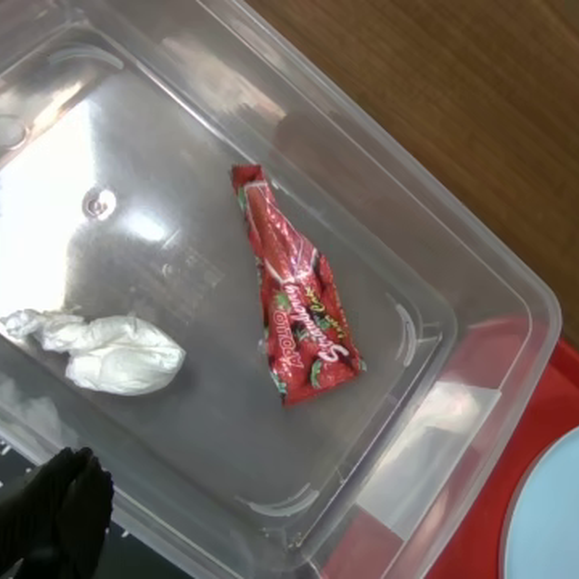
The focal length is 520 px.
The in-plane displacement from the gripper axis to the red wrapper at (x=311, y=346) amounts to 2.8 cm left and 8.6 cm down.
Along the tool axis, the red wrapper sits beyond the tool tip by 18.1 cm.
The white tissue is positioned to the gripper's left.
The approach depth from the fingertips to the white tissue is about 13.7 cm.
